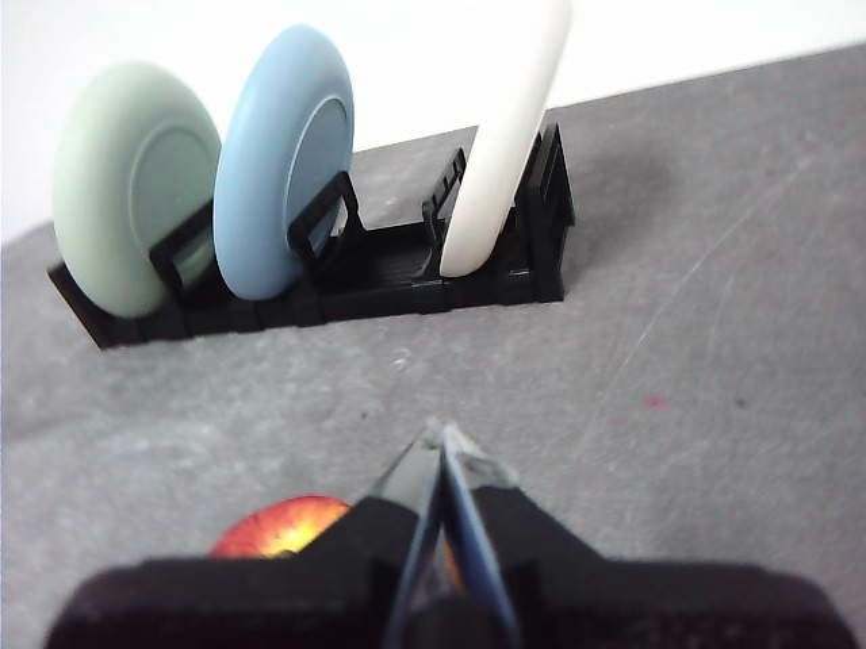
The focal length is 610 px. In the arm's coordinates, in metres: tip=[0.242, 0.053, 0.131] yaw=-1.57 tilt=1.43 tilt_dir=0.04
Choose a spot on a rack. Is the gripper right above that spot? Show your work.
Rack: at (371, 273)
Going straight down, the gripper lands: below the image
Offset right in the image ~ -0.089 m
Offset up in the image ~ 0.346 m
Image right, in the arm's axes = (cos(yaw), sin(yaw)) = (cos(-1.57), sin(-1.57)) = (0.001, -1.000)
Image up, in the arm's axes = (-sin(yaw), cos(yaw)) = (1.000, 0.001)
Move = offset right * image right + offset up * image up = -0.089 * (0.001, -1.000) + 0.346 * (1.000, 0.001) = (0.346, 0.089) m
Goal = tip + move = (0.242, 0.053) + (0.346, 0.089) = (0.588, 0.142) m
Length of the move = sqrt(0.346**2 + 0.089**2) = 0.357 m
Lined up (within 0.02 m)? 0.357 >= 0.02, so no
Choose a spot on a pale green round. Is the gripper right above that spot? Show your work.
Pale green round: at (140, 142)
Going straight down, the gripper lands: below the image
Offset right in the image ~ -0.211 m
Offset up in the image ~ 0.331 m
Image right, in the arm's axes = (cos(yaw), sin(yaw)) = (cos(-1.57), sin(-1.57)) = (0.001, -1.000)
Image up, in the arm's axes = (-sin(yaw), cos(yaw)) = (1.000, 0.001)
Move = offset right * image right + offset up * image up = -0.211 * (0.001, -1.000) + 0.331 * (1.000, 0.001) = (0.331, 0.211) m
Goal = tip + move = (0.242, 0.053) + (0.331, 0.211) = (0.573, 0.264) m
Length of the move = sqrt(0.331**2 + 0.211**2) = 0.393 m
Lined up (within 0.02 m)? 0.393 >= 0.02, so no
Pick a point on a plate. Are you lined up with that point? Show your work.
Plate: at (287, 148)
Going straight down, the gripper lands: below the image
Offset right in the image ~ -0.096 m
Offset up in the image ~ 0.278 m
Image right, in the arm's axes = (cos(yaw), sin(yaw)) = (cos(-1.57), sin(-1.57)) = (0.001, -1.000)
Image up, in the arm's axes = (-sin(yaw), cos(yaw)) = (1.000, 0.001)
Move = offset right * image right + offset up * image up = -0.096 * (0.001, -1.000) + 0.278 * (1.000, 0.001) = (0.278, 0.096) m
Goal = tip + move = (0.242, 0.053) + (0.278, 0.096) = (0.520, 0.149) m
Length of the move = sqrt(0.278**2 + 0.096**2) = 0.294 m
Lined up (within 0.02 m)? 0.294 >= 0.02, so no
